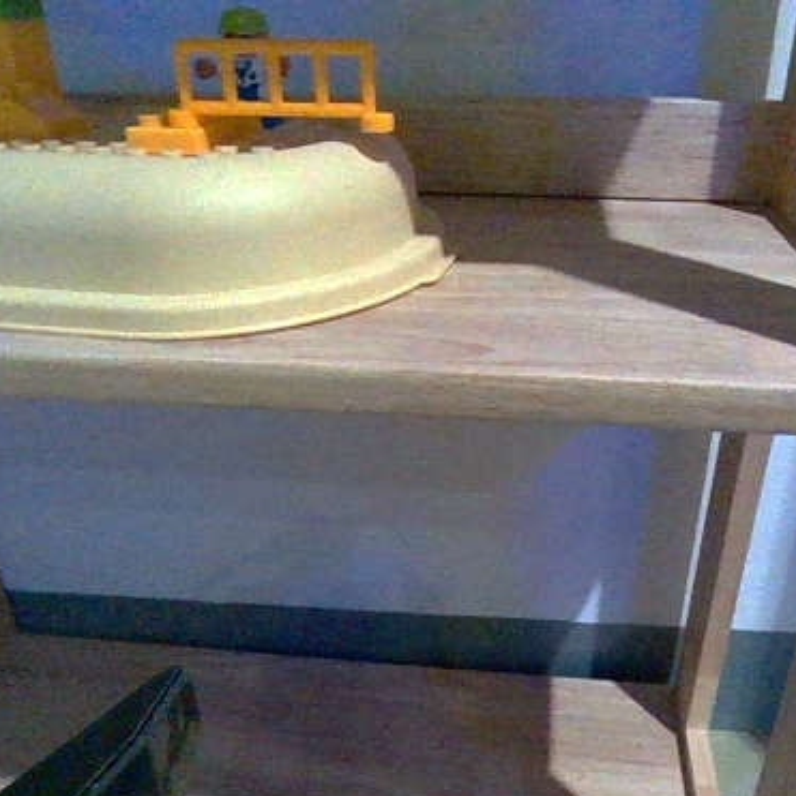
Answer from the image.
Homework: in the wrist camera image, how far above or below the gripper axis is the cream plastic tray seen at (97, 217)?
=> The cream plastic tray seen at (97, 217) is 1.7 centimeters up.
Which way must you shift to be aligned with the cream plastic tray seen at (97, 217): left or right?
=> Pretty sure it's left.
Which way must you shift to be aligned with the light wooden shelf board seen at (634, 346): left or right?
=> For the light wooden shelf board seen at (634, 346), it's right.
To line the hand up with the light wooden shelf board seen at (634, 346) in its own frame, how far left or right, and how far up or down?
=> In the gripper frame, pointing the fingers straight at the light wooden shelf board seen at (634, 346) calls for a shift of 5.1 centimeters right and 2.3 centimeters down.
